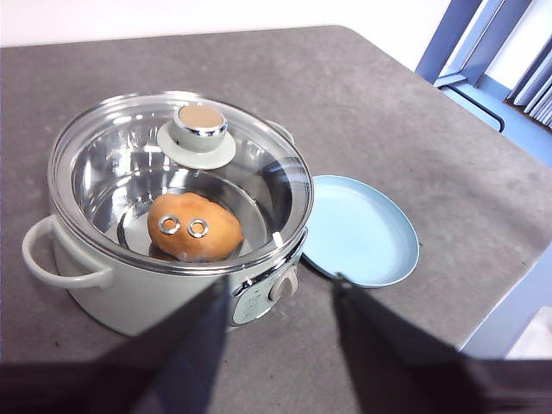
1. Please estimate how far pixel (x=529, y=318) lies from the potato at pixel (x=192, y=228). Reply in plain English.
Measured point to point, pixel (x=529, y=318) and the potato at pixel (x=192, y=228) are 50 cm apart.
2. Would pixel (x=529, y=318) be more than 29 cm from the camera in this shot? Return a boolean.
True
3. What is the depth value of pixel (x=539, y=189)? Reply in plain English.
The camera is separated from pixel (x=539, y=189) by 80 cm.
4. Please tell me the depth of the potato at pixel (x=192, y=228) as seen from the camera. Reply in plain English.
The z-distance from the camera to the potato at pixel (x=192, y=228) is 31 cm.
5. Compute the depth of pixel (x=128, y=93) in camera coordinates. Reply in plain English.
Seen from the camera, pixel (x=128, y=93) lies at a depth of 66 cm.
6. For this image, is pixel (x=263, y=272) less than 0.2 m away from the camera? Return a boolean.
False
